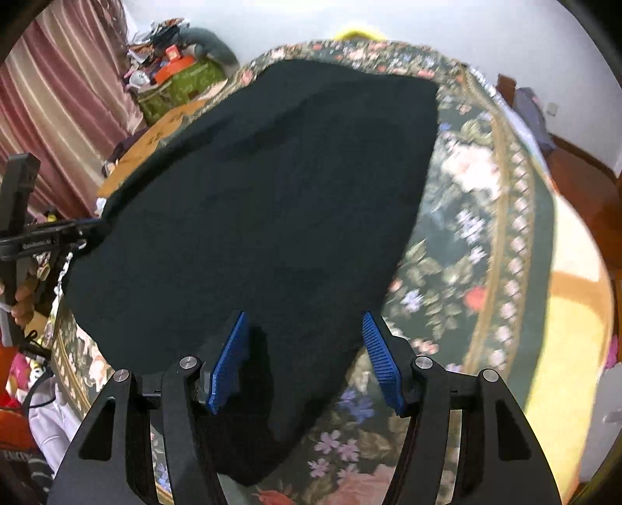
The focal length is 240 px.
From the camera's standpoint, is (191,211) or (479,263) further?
(191,211)

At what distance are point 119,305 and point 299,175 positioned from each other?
0.19m

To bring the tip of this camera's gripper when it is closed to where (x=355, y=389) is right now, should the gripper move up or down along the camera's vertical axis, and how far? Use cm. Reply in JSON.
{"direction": "down", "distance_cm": 3.8}

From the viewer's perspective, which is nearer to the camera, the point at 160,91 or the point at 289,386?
the point at 289,386

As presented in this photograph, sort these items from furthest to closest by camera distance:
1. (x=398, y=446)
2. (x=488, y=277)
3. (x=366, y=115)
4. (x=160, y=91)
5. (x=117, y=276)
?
(x=160, y=91)
(x=366, y=115)
(x=117, y=276)
(x=488, y=277)
(x=398, y=446)

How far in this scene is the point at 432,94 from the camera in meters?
0.20

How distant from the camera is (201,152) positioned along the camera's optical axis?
0.22 meters

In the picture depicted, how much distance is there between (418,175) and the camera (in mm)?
175

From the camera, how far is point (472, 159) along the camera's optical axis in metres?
0.17

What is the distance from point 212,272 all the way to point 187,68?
1.68 metres

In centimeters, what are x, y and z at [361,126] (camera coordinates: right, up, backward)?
(5.5, 12.5, -19.8)

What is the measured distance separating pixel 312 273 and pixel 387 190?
0.288 feet

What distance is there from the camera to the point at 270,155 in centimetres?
20.4

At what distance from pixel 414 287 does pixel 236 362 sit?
0.12 metres

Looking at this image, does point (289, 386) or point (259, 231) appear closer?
point (289, 386)

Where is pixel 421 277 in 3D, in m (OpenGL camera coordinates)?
(0.081, -0.013, -0.150)

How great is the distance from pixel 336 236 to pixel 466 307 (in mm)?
107

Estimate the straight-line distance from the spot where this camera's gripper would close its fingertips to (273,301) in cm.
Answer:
2.8

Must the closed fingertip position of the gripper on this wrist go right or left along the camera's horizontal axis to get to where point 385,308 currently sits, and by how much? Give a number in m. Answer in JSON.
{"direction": "right", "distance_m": 0.051}

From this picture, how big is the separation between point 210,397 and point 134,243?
0.611 ft

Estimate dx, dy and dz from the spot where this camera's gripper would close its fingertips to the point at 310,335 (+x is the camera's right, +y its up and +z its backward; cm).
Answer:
(0.3, -0.8, -0.5)

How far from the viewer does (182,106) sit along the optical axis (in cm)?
76.7

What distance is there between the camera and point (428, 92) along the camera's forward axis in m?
0.21

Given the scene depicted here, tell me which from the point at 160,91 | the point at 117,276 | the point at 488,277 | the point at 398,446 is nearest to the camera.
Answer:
the point at 398,446

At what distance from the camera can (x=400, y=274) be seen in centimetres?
15.3

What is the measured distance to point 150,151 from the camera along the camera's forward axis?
1.967ft

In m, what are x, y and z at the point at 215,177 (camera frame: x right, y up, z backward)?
(-0.081, 0.075, -0.202)
